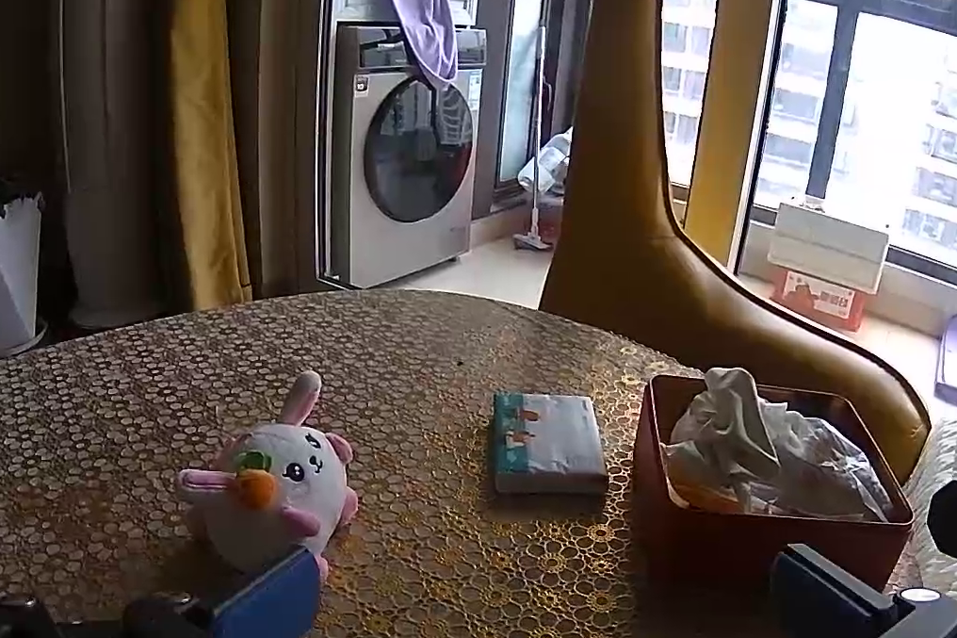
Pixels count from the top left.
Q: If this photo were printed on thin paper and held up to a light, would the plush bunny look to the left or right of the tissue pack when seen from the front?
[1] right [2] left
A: [2] left
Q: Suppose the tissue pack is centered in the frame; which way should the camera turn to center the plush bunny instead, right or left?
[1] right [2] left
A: [2] left
